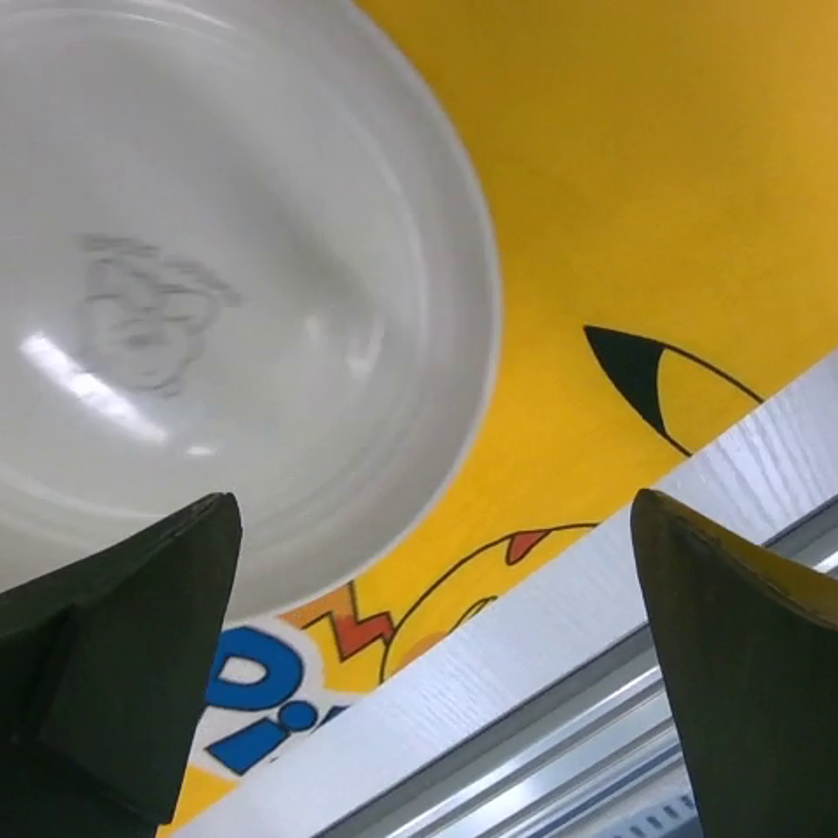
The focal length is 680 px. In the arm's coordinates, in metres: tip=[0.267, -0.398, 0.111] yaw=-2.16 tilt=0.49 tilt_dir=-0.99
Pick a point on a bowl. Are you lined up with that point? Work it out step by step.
Bowl: at (159, 297)
Going straight down, the gripper lands at: (385, 386)
Gap right in the picture ≈ -0.064 m
Gap up in the picture ≈ 0.032 m
Picture right, in the arm's axes = (cos(yaw), sin(yaw)) = (cos(-2.16), sin(-2.16)) = (-0.556, -0.831)
Picture up, in the arm's axes = (-sin(yaw), cos(yaw)) = (0.831, -0.556)
Move = gap right × picture right + gap up × picture up = -0.064 × (-0.556, -0.831) + 0.032 × (0.831, -0.556) = (0.062, 0.035) m
Target = tip + move = (0.267, -0.398) + (0.062, 0.035) = (0.329, -0.363) m
Length of the move = √(0.062² + 0.035²) = 0.071 m
Lined up (within 0.02 m)? 0.071 ≥ 0.02, so no
